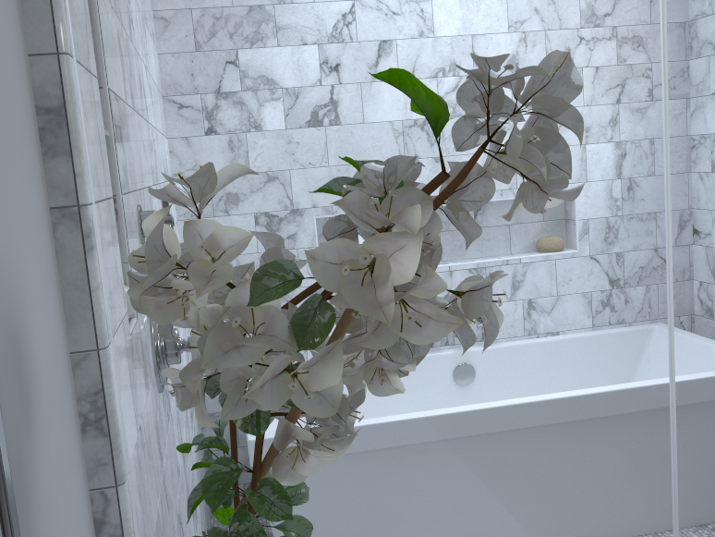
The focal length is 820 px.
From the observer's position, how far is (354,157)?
5.49 meters

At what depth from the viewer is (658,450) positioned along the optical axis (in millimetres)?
3817

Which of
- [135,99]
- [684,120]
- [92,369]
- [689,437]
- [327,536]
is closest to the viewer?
[92,369]

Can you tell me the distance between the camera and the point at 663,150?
4887 millimetres

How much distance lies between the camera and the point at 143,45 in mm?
5117

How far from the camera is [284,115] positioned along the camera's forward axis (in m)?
5.64

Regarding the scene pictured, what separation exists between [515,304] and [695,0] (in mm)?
2313

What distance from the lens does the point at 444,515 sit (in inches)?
156

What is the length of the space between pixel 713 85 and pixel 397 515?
3.23 m

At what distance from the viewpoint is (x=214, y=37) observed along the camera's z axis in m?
5.80

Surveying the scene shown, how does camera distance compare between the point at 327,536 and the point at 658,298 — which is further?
the point at 658,298

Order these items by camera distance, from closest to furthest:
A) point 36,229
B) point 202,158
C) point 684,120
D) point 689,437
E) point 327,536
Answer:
point 36,229, point 689,437, point 327,536, point 684,120, point 202,158

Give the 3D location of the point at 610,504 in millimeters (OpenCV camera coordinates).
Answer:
(1167, 1088, 3766)

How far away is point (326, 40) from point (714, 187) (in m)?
2.70

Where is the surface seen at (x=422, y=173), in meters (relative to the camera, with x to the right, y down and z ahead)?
(0.43, -0.62, 5.37)

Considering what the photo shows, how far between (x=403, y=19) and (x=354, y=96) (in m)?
0.63

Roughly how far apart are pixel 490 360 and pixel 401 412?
2.01ft

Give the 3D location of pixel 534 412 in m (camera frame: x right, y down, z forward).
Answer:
(0.87, 0.71, 4.01)

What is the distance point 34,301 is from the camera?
0.77 m

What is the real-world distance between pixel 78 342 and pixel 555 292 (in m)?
4.30

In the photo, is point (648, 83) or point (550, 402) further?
point (648, 83)

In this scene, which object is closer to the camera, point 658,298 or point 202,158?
point 658,298

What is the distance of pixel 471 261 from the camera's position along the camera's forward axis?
5134 mm
